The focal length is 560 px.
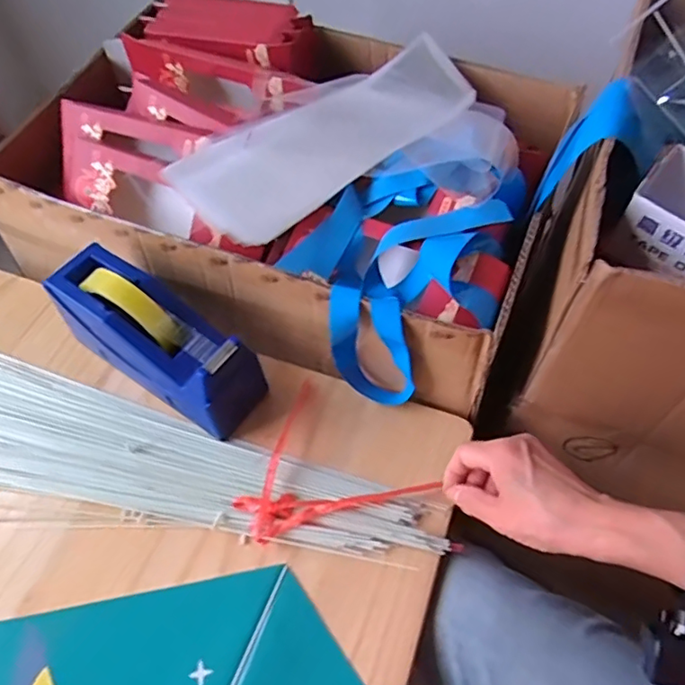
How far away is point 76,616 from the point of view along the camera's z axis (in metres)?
0.443

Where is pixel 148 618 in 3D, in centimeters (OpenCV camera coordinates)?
(-15.2, 21.7, 44.2)

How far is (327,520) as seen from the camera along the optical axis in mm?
466

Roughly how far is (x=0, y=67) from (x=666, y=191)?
62.91 inches

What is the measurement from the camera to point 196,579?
0.452 m

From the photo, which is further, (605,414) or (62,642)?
(605,414)

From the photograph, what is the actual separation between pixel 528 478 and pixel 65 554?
37.6cm

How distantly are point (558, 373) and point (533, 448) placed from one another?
9.8 cm

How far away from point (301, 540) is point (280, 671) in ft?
0.305

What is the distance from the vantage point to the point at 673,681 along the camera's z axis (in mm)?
324

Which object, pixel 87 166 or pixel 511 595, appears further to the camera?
pixel 87 166

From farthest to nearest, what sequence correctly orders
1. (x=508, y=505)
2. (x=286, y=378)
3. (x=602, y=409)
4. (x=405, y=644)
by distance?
(x=286, y=378)
(x=602, y=409)
(x=405, y=644)
(x=508, y=505)

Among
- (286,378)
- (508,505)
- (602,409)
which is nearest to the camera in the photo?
(508,505)

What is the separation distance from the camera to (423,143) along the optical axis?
580 millimetres

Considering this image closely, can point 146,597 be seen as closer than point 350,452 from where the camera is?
Yes

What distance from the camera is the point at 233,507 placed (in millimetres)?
475

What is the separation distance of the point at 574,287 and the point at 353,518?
252 mm

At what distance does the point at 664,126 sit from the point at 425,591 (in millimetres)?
446

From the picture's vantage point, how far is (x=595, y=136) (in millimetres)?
488

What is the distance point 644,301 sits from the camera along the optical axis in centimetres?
37.7

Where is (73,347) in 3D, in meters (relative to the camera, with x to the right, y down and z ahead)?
(-0.288, 0.005, 0.601)

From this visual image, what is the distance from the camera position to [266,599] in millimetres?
446

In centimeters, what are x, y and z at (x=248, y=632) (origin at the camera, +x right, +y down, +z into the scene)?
(-7.3, 22.4, 43.4)
